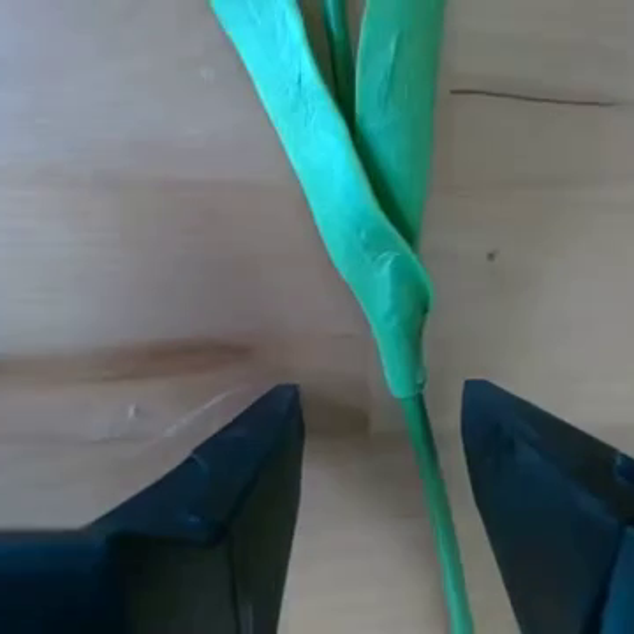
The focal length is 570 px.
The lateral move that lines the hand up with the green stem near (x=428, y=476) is 1.3 centimeters to the right.
